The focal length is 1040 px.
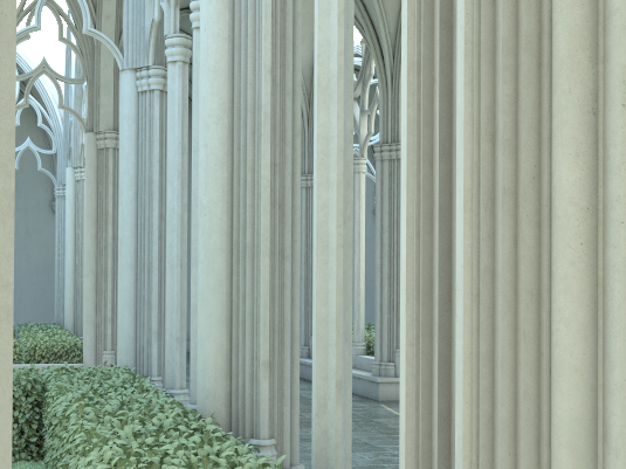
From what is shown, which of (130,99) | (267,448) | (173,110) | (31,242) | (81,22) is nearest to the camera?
(267,448)

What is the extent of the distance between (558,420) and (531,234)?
0.50m

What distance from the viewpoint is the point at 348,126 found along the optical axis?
5126 mm

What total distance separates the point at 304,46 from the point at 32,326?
8.15 m

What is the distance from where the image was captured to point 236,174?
6.53 metres

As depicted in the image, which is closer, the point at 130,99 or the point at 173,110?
the point at 173,110

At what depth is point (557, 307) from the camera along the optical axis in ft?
9.16

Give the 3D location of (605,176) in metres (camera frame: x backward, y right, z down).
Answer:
(-2.78, 0.76, -0.15)

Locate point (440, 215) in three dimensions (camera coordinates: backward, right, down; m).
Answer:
(-3.25, 0.39, -0.06)

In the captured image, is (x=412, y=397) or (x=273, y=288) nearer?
(x=412, y=397)

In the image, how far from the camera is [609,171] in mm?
2761

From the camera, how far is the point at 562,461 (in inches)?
109

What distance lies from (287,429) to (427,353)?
346 centimetres

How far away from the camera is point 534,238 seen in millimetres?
2847

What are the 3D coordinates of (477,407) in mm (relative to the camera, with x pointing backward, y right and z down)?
(-2871, 450, 475)

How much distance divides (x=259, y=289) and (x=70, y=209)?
14.1 metres

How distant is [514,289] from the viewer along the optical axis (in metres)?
2.86

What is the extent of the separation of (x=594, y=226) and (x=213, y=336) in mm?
3993

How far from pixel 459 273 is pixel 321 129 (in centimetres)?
229

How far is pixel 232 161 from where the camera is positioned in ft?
21.5

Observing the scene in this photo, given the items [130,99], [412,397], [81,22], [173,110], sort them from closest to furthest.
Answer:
[412,397] < [173,110] < [130,99] < [81,22]

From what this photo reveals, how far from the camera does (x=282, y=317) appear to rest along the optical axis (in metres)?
6.57

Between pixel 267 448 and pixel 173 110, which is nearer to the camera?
pixel 267 448
